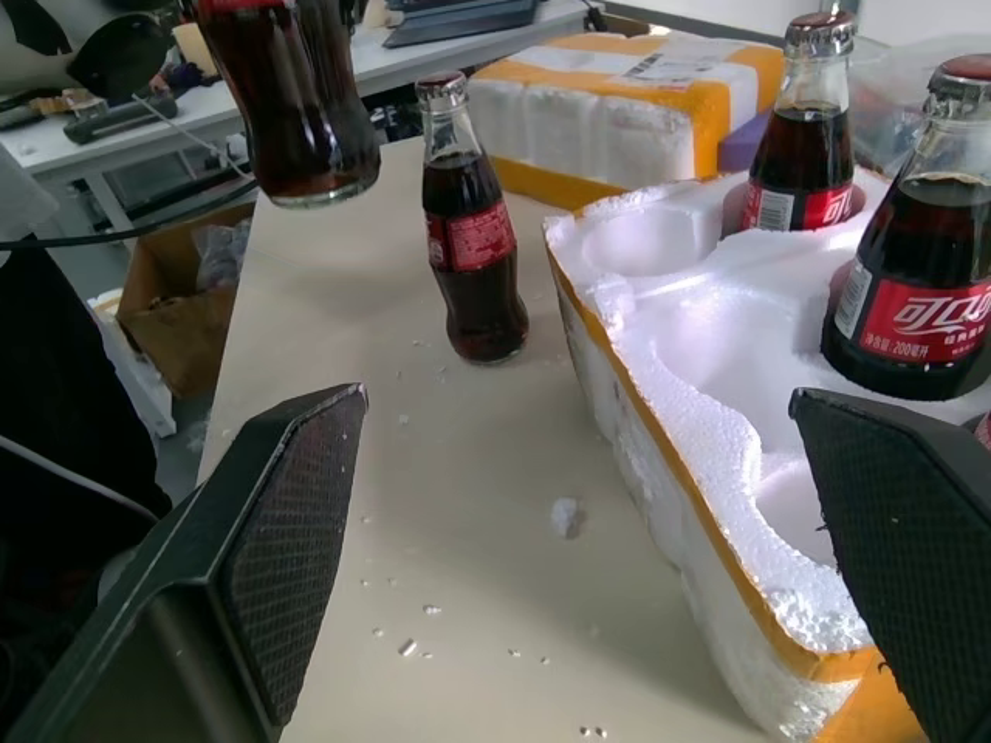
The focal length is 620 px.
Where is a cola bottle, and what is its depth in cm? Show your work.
Location: (469, 228)
Opposite edges: (445, 72), (489, 361)
Span in the image = √((489 − 445)² + (361 − 72)²) = 292 px
Actual span ≈ 16.9 cm
Distance from the camera = focal length × actual span / span in the image = 620 × 16.9 / 292 = 35.9 cm
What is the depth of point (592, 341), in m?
0.291
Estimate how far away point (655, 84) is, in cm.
47.9
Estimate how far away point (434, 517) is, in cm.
31.6
